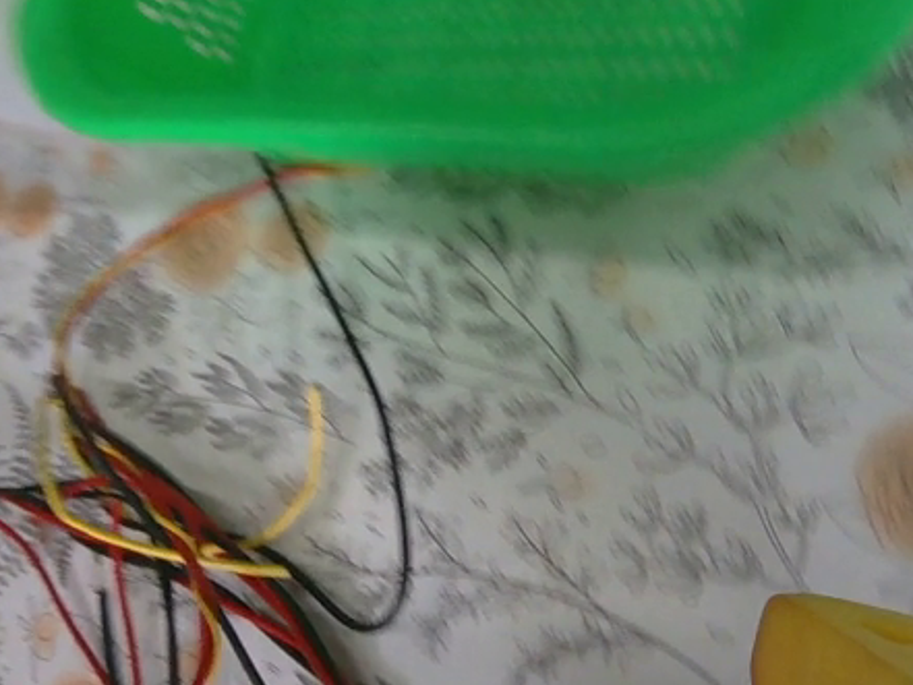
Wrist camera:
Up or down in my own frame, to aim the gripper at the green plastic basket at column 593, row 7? Up
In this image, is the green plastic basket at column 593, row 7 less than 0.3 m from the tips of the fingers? Yes
